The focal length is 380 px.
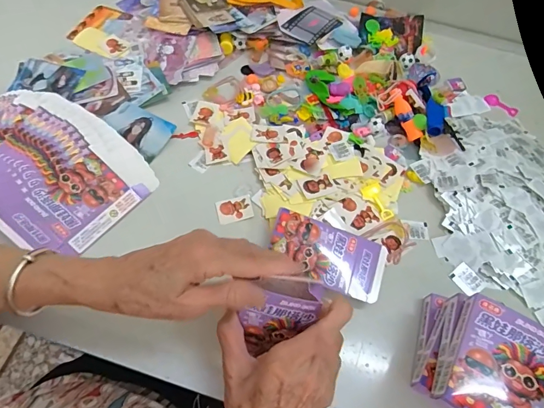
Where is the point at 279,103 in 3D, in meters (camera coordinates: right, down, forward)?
(0.011, -0.137, 0.519)

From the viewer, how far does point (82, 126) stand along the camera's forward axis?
17.50 inches

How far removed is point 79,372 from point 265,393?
0.946 ft

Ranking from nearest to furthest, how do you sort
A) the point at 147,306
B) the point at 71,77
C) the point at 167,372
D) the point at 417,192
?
the point at 147,306
the point at 167,372
the point at 417,192
the point at 71,77

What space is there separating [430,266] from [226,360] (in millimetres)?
249

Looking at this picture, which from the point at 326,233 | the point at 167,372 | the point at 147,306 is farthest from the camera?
the point at 326,233

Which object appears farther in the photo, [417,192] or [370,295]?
[417,192]

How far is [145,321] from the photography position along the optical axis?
0.380m

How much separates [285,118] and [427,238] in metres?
0.228

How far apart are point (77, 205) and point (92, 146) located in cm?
7.1

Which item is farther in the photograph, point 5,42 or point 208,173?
point 5,42

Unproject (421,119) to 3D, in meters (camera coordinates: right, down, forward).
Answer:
(0.193, -0.109, 0.490)

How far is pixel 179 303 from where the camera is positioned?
0.269 meters

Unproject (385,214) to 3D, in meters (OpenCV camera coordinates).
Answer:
(0.132, 0.012, 0.446)

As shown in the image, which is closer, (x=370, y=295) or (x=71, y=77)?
(x=370, y=295)

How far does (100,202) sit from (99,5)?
0.377 m

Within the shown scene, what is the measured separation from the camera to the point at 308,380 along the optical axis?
283 millimetres

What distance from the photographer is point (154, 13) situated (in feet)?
1.851

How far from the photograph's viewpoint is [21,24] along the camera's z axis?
1.855 feet

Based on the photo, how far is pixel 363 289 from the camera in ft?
1.268

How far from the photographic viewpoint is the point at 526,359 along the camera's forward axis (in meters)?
0.290

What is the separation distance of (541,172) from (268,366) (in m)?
0.406

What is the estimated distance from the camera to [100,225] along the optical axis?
41.8cm
